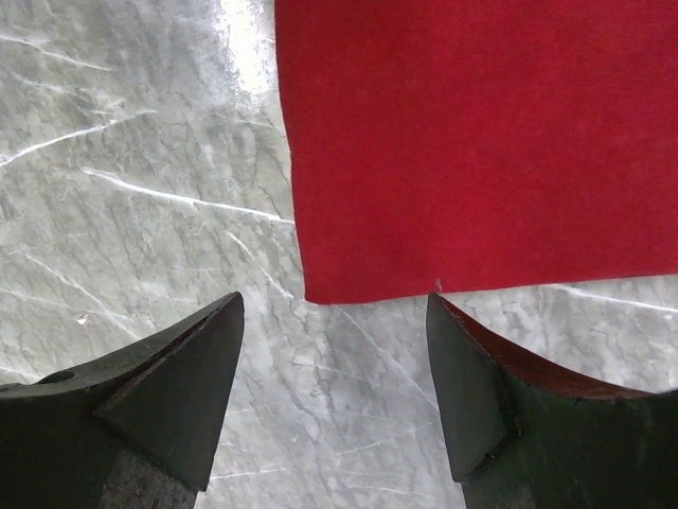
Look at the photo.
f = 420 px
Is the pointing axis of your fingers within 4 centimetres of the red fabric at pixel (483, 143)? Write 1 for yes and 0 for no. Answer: 0
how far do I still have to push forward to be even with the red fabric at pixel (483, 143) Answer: Roughly 2.7 inches
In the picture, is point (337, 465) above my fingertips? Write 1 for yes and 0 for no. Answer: 0
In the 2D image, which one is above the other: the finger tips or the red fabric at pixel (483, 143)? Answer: The red fabric at pixel (483, 143)
